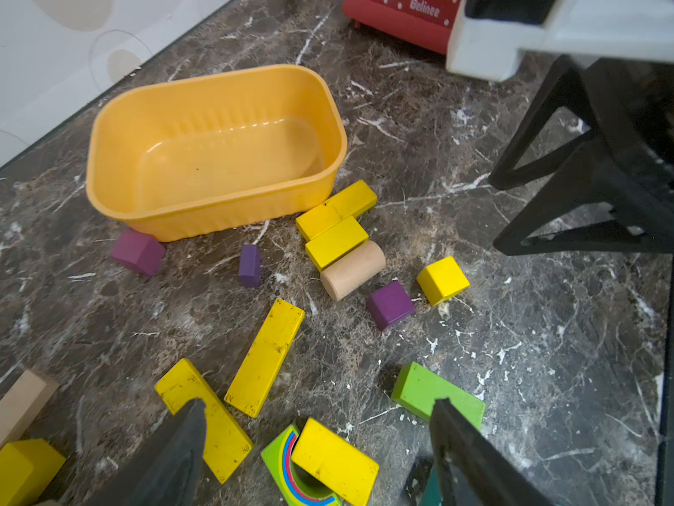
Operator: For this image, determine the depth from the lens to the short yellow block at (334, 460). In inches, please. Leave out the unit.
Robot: 8.1
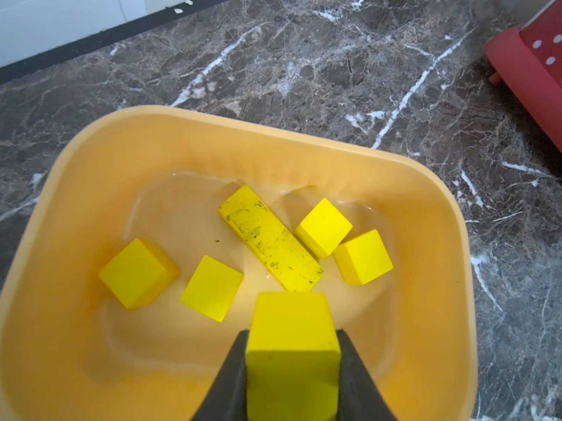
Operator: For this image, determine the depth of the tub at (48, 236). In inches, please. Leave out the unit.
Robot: 5.0
